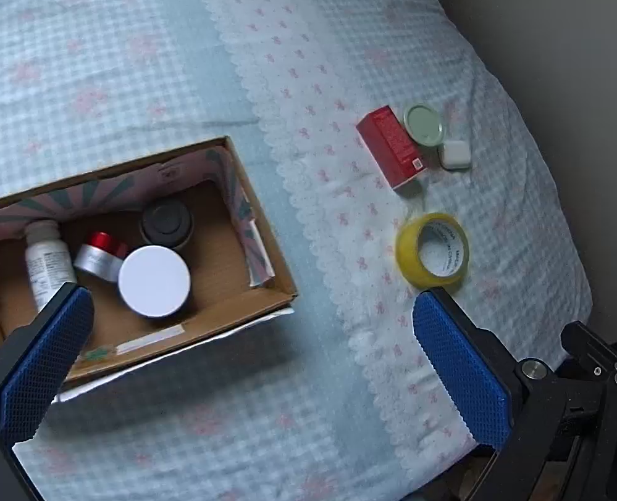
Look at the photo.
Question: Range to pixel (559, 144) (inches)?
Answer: 28 in

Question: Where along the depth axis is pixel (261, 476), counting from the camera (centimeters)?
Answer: 38 cm

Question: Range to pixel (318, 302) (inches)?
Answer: 18 in

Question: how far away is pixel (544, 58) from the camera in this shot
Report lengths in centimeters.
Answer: 65 cm

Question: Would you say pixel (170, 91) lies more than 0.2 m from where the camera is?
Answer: Yes

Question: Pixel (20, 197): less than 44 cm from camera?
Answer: Yes

